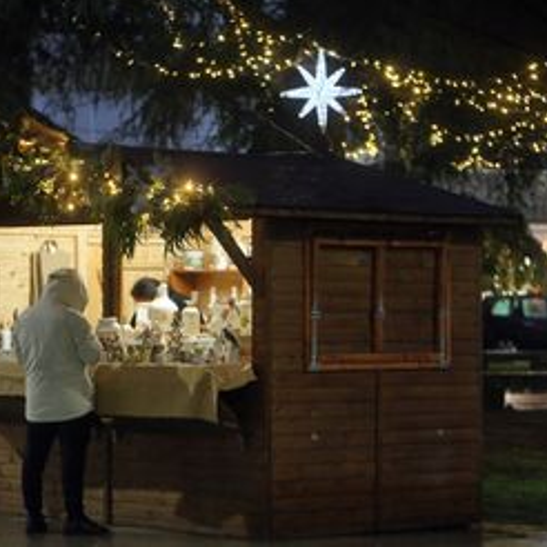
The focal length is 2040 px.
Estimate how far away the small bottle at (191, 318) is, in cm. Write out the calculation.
Opposite edges: (189, 303), (188, 337)
Actual span ≈ 21.5 cm
Span in the image = sqrt((189 - 188)^2 + (337 - 303)^2) = 34 px
Distance from the camera = focal length * actual span / span in the image = 2040 * 21.5 / 34 = 1290.0 cm
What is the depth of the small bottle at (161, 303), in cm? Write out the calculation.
Opposite edges: (157, 289), (175, 325)
Actual span ≈ 26.1 cm
Span in the image = sqrt((175 - 157)^2 + (325 - 289)^2) = 40 px
Distance from the camera = focal length * actual span / span in the image = 2040 * 26.1 / 40 = 1331.1 cm
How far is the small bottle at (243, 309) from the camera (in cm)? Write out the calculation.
Opposite edges: (242, 291), (242, 335)
Actual span ≈ 27.8 cm
Span in the image = 335 - 291 = 44 px
Distance from the camera = focal length * actual span / span in the image = 2040 * 27.8 / 44 = 1288.9 cm
